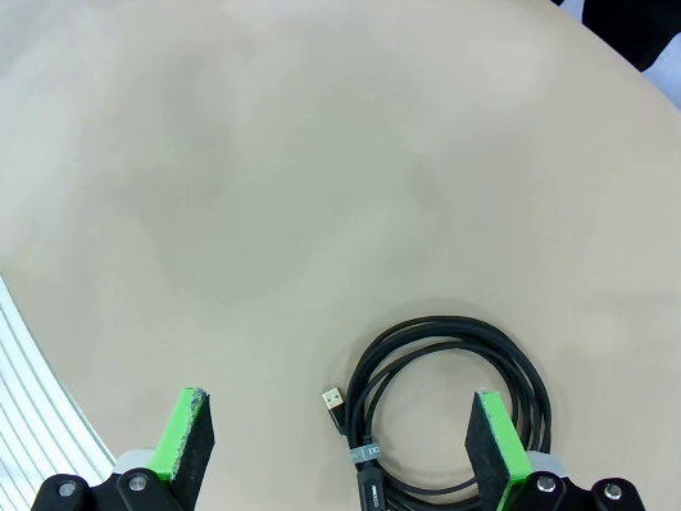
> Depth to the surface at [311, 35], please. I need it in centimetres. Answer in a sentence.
I'd say 40.7 centimetres.
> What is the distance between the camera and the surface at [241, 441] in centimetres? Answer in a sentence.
The depth is 33.3 centimetres.
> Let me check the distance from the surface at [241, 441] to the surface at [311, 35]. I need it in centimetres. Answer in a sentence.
I get 36.4 centimetres.
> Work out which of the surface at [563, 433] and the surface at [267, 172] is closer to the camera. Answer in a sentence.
The surface at [563, 433] is closer.
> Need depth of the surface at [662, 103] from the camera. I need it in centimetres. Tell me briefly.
Approximately 35.8 centimetres.
